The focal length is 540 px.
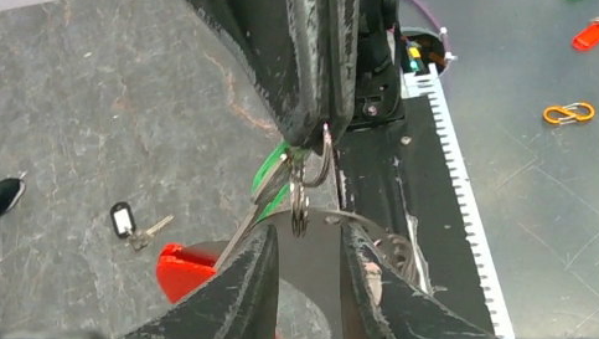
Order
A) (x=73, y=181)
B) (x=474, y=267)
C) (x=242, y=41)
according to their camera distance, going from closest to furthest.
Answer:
(x=242, y=41) → (x=474, y=267) → (x=73, y=181)

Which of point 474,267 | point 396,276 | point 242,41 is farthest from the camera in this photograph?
point 474,267

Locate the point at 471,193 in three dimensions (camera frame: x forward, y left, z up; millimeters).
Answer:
(524, -170, -23)

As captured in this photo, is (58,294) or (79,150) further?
(79,150)

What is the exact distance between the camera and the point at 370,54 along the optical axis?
0.609 m

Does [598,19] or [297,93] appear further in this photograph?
[598,19]

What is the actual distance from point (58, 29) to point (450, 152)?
1.998ft

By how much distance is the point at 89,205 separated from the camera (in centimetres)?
60.0

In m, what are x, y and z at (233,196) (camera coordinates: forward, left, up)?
(0.574, 0.070, -0.029)

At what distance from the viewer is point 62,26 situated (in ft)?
2.671

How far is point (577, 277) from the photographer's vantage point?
457mm

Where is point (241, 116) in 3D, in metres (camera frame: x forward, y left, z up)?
(0.641, 0.069, 0.063)

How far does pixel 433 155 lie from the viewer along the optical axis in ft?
1.822

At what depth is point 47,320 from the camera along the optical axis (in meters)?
0.527

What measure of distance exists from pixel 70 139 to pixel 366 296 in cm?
64.8

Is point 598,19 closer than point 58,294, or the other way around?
point 58,294

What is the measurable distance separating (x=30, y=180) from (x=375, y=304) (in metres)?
0.640

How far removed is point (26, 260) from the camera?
1.880 ft

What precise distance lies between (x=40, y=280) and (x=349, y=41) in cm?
53.8

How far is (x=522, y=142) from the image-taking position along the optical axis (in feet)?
1.794

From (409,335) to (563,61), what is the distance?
0.617 meters

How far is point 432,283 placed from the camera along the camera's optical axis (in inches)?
18.79

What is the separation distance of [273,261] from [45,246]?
0.527 m
